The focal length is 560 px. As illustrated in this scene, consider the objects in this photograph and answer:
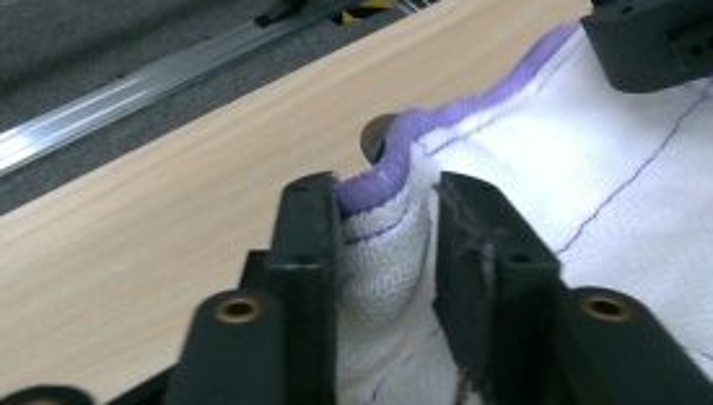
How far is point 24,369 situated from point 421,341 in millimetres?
209

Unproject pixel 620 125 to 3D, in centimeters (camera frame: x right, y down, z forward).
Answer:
(7.0, -2.0, 14.9)

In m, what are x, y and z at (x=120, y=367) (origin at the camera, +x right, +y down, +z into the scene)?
(-0.104, 0.072, 0.248)

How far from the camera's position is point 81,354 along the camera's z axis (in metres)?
0.249

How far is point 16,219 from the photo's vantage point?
27.9 centimetres

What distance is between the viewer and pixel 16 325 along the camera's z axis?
9.90 inches

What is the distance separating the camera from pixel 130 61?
3.844ft

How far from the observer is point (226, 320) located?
0.066 metres

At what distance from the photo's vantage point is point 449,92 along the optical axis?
36.8 centimetres

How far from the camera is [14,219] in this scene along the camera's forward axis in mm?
279

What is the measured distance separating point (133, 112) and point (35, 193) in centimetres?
23.8

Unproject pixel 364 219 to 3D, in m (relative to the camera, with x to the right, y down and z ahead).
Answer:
(0.001, 0.003, 0.109)

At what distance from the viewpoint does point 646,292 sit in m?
0.118

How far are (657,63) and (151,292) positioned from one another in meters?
0.229

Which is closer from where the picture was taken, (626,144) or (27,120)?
(626,144)

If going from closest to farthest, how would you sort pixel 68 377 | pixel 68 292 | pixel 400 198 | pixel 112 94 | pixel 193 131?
1. pixel 400 198
2. pixel 68 377
3. pixel 68 292
4. pixel 193 131
5. pixel 112 94

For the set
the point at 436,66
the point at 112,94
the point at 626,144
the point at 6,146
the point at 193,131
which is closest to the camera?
the point at 626,144

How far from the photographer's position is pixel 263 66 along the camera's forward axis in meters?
1.216

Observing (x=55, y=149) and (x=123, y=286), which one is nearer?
(x=123, y=286)

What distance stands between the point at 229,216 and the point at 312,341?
0.227 m

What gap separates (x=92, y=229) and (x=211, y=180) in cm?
6.5

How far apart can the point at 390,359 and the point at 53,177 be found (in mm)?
1044
